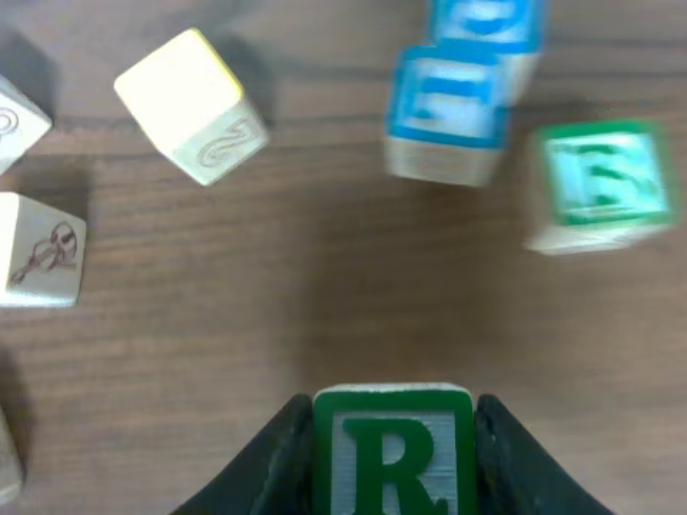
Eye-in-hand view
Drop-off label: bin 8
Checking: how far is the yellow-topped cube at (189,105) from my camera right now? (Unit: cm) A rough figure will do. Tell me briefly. Depth: 14 centimeters.
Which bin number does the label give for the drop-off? The label gives bin 8.
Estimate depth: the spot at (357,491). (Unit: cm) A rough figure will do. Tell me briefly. 8 centimeters from the camera.
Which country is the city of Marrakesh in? Marrakesh is in Morocco.
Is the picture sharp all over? No, parts are blurry.
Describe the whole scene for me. A dark gripper is holding a block with a green letter R above a brown wood-grain surface. Other blocks are scattered around, including two blue-topped ones, one with a green face and some pale ones at the left. Some of the blocks have letters or drawings on their sides.
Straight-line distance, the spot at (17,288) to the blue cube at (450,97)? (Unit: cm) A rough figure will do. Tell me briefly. About 14 centimeters apart.
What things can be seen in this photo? There are several letter and picture blocks, a dark gripper and a brown wood-grain surface.
